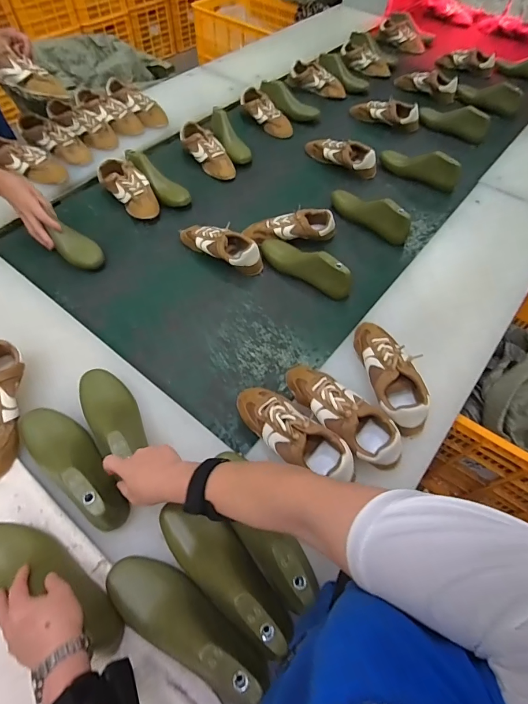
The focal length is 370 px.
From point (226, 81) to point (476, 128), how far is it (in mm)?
871

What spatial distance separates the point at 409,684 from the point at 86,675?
349mm

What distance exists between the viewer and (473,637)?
195mm

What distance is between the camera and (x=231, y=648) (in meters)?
0.454

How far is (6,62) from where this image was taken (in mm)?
880

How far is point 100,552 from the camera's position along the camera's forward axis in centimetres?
53.0

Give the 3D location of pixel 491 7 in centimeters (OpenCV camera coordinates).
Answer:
(95.2, -143.7, 155.9)

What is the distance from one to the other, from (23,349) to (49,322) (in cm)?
7.3

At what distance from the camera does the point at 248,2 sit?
6.882 ft

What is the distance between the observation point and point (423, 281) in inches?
30.41

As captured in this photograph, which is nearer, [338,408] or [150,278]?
[338,408]

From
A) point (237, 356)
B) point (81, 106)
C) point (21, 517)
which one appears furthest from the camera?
point (81, 106)

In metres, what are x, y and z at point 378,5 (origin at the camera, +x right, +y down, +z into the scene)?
(0.544, -1.650, 1.777)

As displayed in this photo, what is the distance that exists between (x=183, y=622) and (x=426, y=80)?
177.4 centimetres

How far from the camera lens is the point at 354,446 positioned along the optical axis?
1.900 feet

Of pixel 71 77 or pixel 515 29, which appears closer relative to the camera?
pixel 71 77

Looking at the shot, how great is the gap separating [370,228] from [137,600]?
932mm

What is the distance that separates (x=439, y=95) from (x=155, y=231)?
1.209 m

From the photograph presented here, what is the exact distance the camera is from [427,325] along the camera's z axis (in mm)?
711

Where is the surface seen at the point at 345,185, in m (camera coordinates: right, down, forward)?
(0.252, -0.517, 1.157)

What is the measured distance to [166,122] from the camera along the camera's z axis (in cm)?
118.0

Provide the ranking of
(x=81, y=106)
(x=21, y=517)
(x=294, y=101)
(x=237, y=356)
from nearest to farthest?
(x=21, y=517) < (x=237, y=356) < (x=81, y=106) < (x=294, y=101)

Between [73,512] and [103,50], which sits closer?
[73,512]
